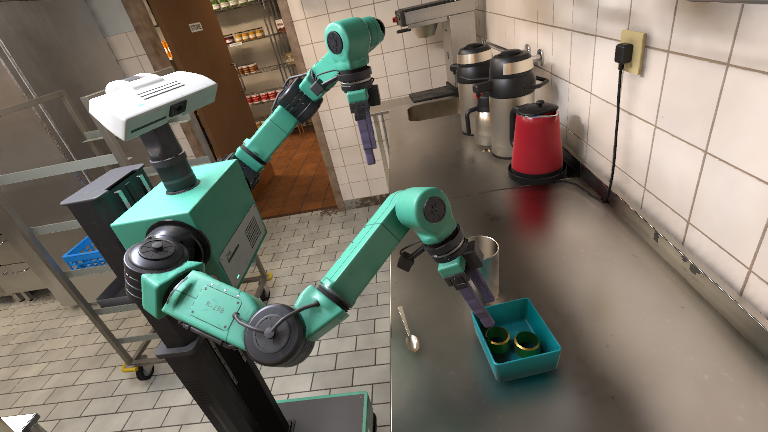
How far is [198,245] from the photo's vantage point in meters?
0.707

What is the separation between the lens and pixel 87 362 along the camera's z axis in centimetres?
222.2

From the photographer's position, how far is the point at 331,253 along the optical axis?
8.864ft

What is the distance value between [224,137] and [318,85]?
9.250 ft

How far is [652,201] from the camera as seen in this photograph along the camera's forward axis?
2.842ft

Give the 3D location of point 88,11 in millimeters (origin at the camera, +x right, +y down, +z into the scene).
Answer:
(-1897, -1313, 2436)

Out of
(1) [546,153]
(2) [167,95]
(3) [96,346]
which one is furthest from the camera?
(3) [96,346]

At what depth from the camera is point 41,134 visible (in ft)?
6.711

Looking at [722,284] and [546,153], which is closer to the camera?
[722,284]

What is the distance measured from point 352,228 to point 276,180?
5.105 feet

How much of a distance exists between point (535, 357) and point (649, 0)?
0.743 meters

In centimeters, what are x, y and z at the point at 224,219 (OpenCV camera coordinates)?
(-32.9, 0.7, 78.3)

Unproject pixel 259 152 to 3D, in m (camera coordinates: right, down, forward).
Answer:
(-0.312, -0.159, 0.952)

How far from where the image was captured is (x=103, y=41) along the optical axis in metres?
2.520

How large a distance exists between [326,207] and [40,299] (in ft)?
7.549

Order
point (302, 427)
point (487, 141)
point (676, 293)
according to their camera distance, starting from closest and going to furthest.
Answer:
point (676, 293)
point (302, 427)
point (487, 141)

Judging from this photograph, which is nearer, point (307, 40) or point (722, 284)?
point (722, 284)

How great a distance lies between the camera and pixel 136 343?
2.281 metres

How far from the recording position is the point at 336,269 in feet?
1.987

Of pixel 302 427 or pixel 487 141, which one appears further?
pixel 487 141

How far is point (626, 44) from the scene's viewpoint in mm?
825

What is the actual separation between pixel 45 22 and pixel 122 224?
2.301 meters

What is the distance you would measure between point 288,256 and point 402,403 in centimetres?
224.5
